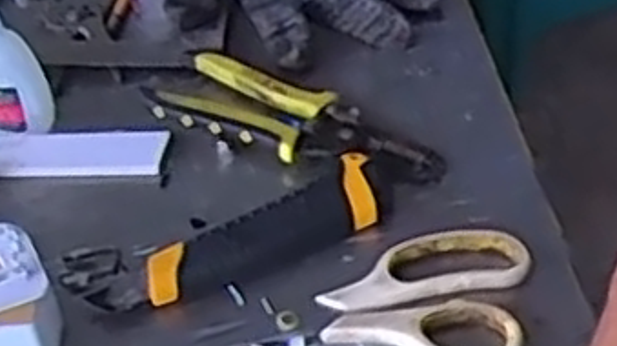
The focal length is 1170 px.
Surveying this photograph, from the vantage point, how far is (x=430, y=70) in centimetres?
69.1

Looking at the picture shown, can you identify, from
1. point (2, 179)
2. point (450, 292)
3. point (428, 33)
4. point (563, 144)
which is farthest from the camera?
point (563, 144)

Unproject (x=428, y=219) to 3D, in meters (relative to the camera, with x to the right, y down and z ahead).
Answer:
(0.062, 0.024, 0.604)

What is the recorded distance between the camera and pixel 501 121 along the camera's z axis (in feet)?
2.13

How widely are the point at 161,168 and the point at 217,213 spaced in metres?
0.05

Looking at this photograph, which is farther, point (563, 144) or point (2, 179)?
point (563, 144)

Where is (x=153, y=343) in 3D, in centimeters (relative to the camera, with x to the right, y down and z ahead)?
(-7.4, 8.1, 55.7)

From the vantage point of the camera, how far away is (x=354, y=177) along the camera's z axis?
60.5 cm

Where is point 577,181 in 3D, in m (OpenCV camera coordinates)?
(0.406, 0.012, 1.763)

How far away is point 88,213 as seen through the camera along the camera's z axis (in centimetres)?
62.6

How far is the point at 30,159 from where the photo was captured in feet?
2.14

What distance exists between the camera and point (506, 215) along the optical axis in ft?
1.95

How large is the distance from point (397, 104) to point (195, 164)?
0.12 m

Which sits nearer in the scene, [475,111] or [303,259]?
[303,259]

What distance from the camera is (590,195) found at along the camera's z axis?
69.21 inches

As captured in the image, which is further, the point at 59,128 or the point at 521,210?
the point at 59,128

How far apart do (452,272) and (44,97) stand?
0.854 feet

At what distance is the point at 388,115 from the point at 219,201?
0.11 m

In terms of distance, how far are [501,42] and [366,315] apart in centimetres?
126.0

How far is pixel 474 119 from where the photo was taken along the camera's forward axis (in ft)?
2.14

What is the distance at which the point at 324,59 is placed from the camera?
700 mm

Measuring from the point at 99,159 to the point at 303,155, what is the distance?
11.4 cm

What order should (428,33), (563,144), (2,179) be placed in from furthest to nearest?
(563,144) → (428,33) → (2,179)
